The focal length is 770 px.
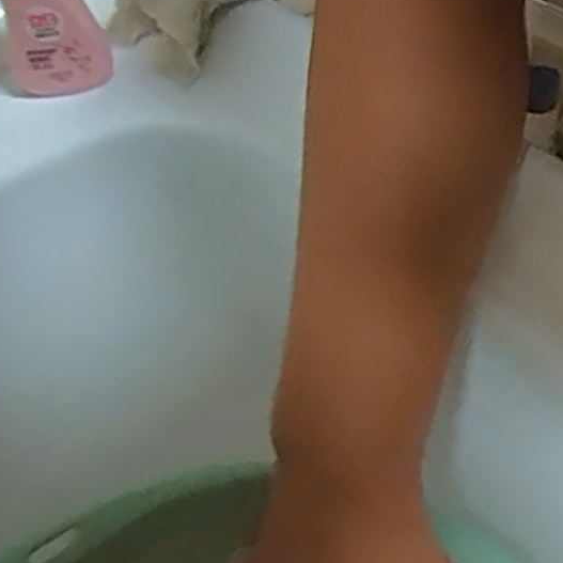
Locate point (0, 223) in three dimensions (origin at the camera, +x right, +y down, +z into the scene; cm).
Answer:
(-13.6, -2.9, 38.8)

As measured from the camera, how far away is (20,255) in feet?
1.32

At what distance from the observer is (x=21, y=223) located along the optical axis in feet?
1.30

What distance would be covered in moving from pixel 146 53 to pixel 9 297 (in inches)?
6.16

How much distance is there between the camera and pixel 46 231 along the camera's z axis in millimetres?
408

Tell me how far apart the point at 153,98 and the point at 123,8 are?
60 millimetres

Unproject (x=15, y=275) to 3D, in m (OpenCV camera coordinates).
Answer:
(-0.133, -0.005, 0.405)

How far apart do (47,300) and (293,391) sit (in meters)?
0.19

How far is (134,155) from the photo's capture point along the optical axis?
1.410 feet

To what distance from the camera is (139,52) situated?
0.45m

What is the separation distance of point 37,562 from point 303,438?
0.10 metres

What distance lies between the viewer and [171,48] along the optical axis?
438 mm

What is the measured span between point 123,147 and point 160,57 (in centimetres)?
6.1

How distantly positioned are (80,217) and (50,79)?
76mm

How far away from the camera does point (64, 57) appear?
40.9cm

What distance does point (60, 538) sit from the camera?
0.29 m

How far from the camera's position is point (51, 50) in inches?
15.95

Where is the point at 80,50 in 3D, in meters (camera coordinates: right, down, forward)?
(-0.105, -0.122, 0.409)

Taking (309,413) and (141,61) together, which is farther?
(141,61)
